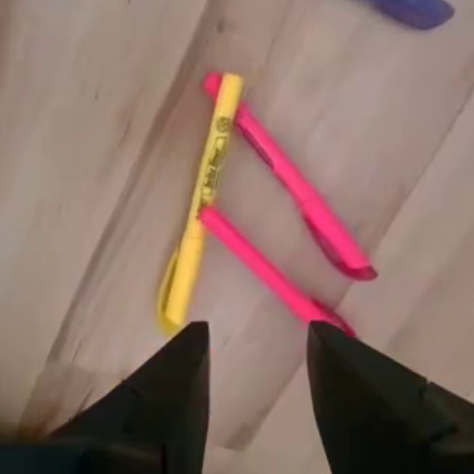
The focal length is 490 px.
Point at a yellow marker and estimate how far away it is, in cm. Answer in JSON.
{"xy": [176, 288], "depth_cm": 24.7}
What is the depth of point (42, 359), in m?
0.260
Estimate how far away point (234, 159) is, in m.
0.235
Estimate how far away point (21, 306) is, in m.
0.246
